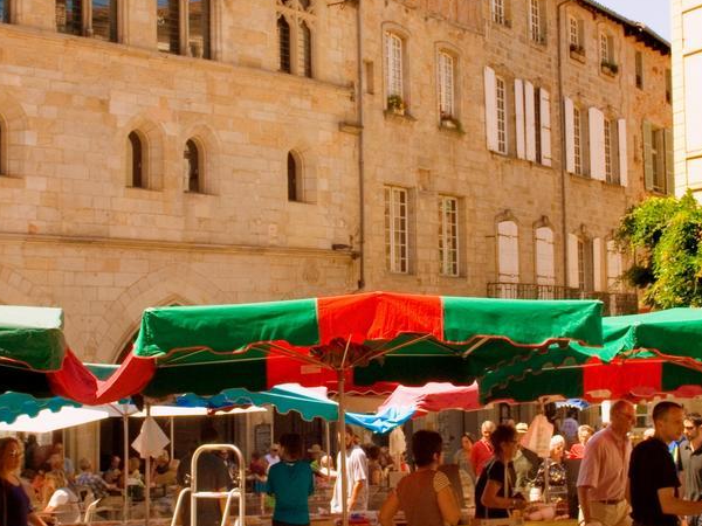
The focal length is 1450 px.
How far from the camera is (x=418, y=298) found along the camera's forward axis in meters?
8.36

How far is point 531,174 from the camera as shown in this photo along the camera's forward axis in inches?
1341

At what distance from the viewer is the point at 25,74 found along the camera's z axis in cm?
2235

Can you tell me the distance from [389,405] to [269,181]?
9.90m

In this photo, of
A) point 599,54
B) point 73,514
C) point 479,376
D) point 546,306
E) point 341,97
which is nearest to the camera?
point 546,306

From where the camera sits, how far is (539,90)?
35.0m

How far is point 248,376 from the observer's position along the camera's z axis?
36.6 feet

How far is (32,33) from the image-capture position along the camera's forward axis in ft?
73.5

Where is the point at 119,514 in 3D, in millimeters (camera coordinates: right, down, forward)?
(-3249, 3560, 20258)

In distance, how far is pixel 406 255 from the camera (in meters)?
29.3

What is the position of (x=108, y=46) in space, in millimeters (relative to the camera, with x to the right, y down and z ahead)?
(-3925, -3523, 23392)

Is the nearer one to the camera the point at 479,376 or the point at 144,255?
the point at 479,376

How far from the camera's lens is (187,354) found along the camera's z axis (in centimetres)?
998

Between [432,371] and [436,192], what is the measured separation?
18974mm

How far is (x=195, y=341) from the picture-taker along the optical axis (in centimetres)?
800

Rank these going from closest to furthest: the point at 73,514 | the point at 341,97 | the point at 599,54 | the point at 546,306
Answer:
1. the point at 546,306
2. the point at 73,514
3. the point at 341,97
4. the point at 599,54

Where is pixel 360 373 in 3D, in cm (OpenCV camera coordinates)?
(7, 85, 1127)

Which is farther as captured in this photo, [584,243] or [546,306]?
[584,243]

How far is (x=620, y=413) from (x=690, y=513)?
3.68 m

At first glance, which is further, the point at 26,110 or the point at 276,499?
the point at 26,110

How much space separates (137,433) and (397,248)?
23.5ft

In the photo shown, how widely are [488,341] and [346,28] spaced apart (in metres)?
18.0

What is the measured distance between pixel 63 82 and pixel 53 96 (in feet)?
1.07
